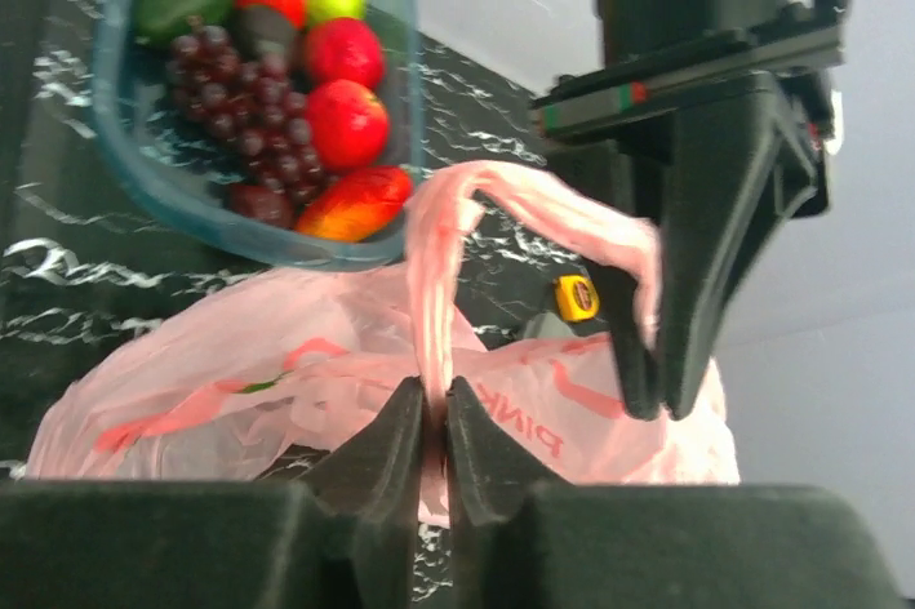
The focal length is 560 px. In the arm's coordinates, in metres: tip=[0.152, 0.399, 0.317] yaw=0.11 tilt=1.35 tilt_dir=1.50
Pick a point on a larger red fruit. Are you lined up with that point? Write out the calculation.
Larger red fruit: at (345, 110)
Where the gripper would land, going straight down: (154, 490)
Offset right in the image ≈ 0.076 m
Offset up in the image ≈ 0.302 m
Image right, in the arm's axes = (cos(yaw), sin(yaw)) = (cos(0.11), sin(0.11)) = (0.994, 0.110)
Image up, in the arm's axes = (-sin(yaw), cos(yaw)) = (-0.110, 0.994)
Move = offset right × image right + offset up × image up = 0.076 × (0.994, 0.110) + 0.302 × (-0.110, 0.994) = (0.042, 0.309) m
Goal = tip + move = (0.152, 0.399) + (0.042, 0.309) = (0.194, 0.708) m
Distance to move = √(0.042² + 0.309²) = 0.312 m
Lined up (within 0.02 m)? 0.312 ≥ 0.02, so no
